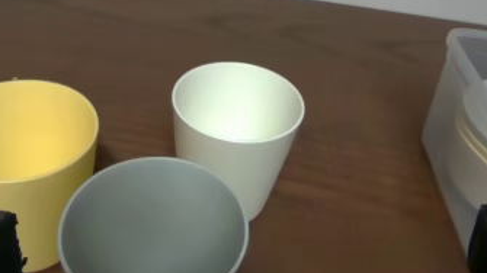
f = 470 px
If the grey cup at pixel (153, 230) stays put, which way does the yellow cup at pixel (15, 132) go to reach it, right or left?
Answer:
right
quick one: in the image, would the yellow cup at pixel (15, 132) go down or up to get to the grey cup at pixel (153, 230)?
Answer:
down
